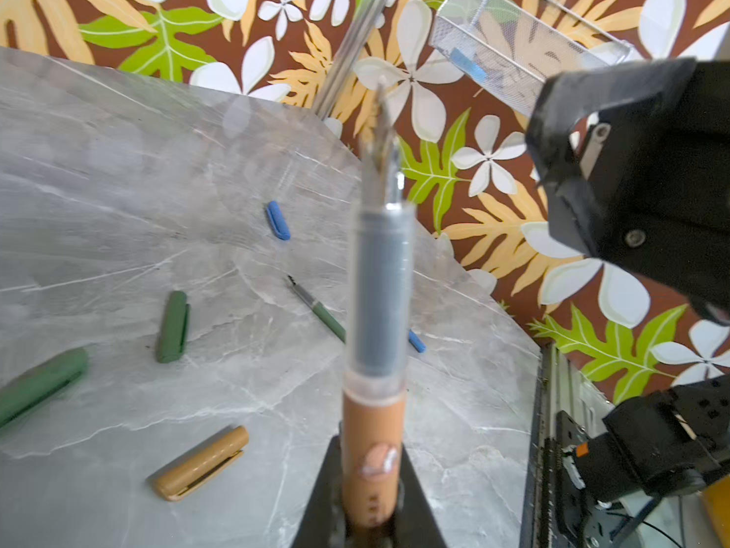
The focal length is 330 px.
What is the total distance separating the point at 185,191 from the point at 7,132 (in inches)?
5.57

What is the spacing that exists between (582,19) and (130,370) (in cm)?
75.6

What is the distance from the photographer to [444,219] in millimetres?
749

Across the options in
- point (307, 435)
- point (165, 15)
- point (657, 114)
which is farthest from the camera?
point (165, 15)

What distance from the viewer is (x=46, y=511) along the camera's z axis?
167 mm

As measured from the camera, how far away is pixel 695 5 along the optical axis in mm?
480

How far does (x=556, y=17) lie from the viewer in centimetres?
55.9

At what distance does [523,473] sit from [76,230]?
1.666 ft

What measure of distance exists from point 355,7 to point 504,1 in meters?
0.291

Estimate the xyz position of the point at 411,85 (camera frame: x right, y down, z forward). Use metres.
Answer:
(0.099, -0.377, 0.708)

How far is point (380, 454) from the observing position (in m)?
0.061

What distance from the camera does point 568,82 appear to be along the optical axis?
0.085 meters

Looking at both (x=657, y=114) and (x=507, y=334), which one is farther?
(x=507, y=334)

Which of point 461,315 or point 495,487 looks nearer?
point 495,487

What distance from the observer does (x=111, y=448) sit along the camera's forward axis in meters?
0.197

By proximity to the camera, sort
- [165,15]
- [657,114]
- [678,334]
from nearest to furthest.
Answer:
[657,114], [165,15], [678,334]

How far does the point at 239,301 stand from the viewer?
12.45 inches

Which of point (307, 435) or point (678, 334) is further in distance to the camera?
point (678, 334)

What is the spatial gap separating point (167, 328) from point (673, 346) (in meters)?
0.792

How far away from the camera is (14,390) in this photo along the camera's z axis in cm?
18.1

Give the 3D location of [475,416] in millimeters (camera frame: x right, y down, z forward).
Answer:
(135, 163, 410)

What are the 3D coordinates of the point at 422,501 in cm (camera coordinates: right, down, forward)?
(1.2, 4.5, 7.1)

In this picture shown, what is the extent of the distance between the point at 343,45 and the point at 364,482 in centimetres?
83.7
